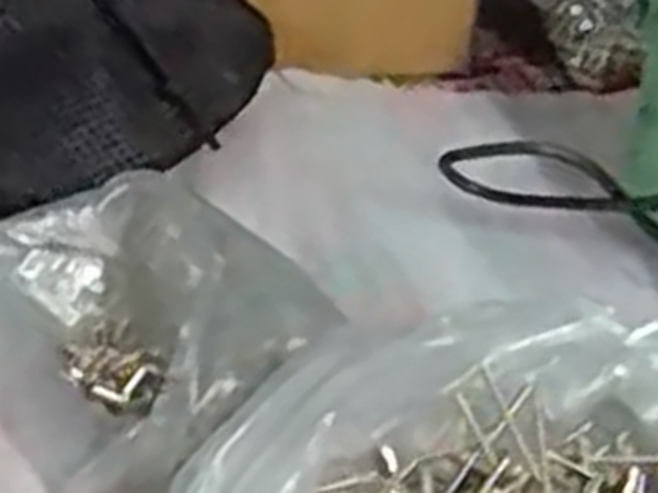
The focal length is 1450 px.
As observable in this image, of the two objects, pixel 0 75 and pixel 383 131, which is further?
pixel 383 131

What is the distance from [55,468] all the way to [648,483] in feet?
0.570

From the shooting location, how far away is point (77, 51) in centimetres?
55.2

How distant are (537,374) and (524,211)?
0.133m

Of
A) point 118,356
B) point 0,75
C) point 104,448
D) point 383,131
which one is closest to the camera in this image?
point 104,448

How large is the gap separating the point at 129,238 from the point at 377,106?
7.02 inches

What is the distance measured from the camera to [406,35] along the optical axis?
63.8 cm

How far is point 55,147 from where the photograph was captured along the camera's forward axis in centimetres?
53.8

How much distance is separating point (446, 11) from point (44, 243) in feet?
0.746

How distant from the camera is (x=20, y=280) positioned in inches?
19.10

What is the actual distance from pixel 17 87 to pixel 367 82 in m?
0.170

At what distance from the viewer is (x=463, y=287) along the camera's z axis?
1.755 feet

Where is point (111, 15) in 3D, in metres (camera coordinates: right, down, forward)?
(-0.084, -0.090, 0.566)

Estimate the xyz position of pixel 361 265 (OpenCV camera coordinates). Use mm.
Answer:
(12, 7, 528)

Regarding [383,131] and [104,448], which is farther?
[383,131]

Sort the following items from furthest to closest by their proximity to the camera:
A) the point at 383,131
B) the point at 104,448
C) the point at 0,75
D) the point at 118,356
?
the point at 383,131 → the point at 0,75 → the point at 118,356 → the point at 104,448

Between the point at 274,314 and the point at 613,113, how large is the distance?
24.4 centimetres

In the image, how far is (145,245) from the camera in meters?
0.492

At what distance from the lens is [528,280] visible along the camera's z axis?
1.775 feet

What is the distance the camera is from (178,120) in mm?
552

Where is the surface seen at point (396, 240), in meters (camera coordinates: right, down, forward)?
(0.026, -0.003, 0.561)

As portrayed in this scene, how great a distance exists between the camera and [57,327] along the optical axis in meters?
0.481

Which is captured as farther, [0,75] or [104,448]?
[0,75]
